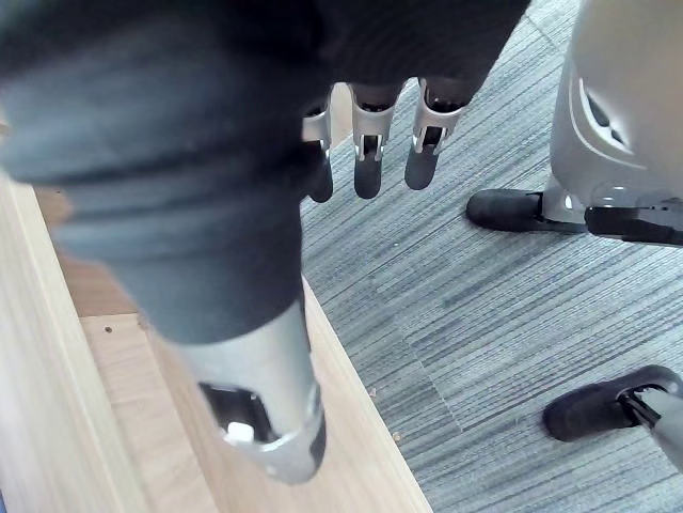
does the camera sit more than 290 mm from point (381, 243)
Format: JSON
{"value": true}
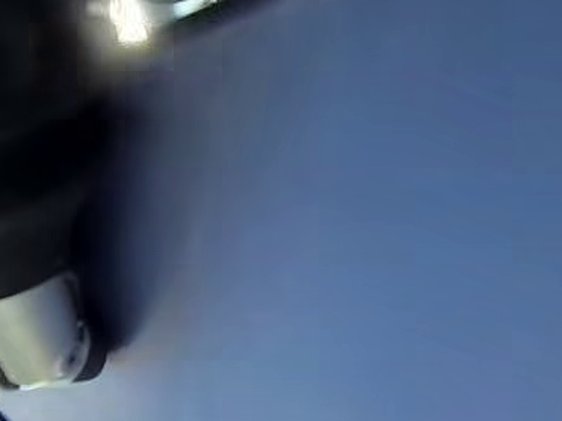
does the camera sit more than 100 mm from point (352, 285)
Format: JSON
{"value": false}
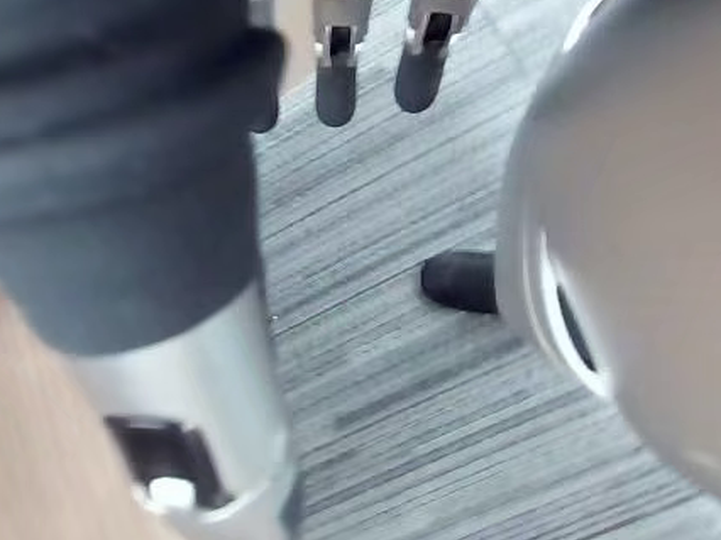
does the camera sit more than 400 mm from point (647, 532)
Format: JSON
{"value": true}
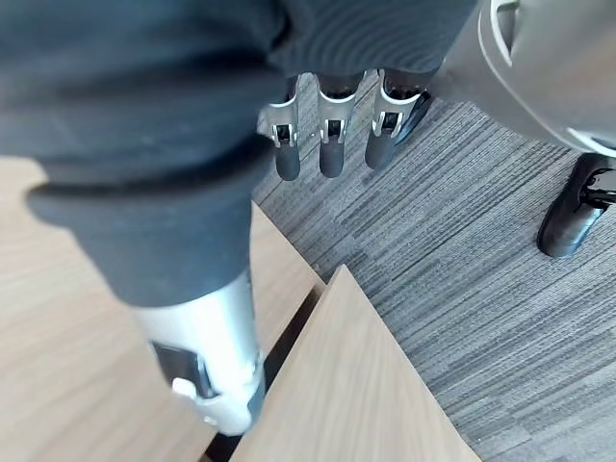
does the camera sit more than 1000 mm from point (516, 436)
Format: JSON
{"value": false}
